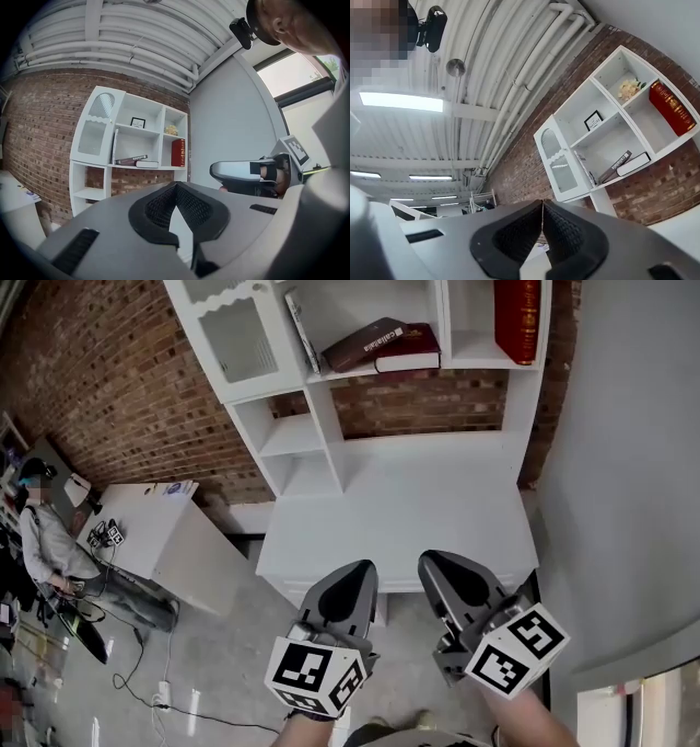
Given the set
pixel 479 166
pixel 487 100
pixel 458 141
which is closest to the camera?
pixel 487 100

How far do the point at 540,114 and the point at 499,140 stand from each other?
0.95 meters

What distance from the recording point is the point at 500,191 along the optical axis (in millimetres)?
2761

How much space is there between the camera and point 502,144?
2.25 metres

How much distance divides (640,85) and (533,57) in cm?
98.1

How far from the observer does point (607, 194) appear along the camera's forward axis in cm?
64.2

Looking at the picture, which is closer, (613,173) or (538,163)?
(613,173)

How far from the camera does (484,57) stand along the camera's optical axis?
1.24m

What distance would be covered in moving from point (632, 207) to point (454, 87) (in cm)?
234.5

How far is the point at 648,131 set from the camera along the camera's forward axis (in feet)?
1.49

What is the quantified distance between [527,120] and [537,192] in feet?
3.69

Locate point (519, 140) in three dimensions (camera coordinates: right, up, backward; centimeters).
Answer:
(-9.4, 0.0, -202.6)

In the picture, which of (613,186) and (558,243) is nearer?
(558,243)

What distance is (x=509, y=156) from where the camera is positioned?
7.789 feet

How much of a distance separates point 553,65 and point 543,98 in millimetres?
471

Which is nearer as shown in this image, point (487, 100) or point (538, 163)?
point (538, 163)

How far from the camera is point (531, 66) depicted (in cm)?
110.7

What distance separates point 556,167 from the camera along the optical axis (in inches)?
32.54

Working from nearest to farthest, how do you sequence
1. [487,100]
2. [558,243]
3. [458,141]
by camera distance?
1. [558,243]
2. [487,100]
3. [458,141]

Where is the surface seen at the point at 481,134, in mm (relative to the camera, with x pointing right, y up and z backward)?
(-947, 133, -2462)

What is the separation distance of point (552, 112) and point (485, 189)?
4.26 meters

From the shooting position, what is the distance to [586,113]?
86.3cm

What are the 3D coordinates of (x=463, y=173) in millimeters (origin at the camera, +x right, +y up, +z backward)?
(-2155, -1118, -3670)
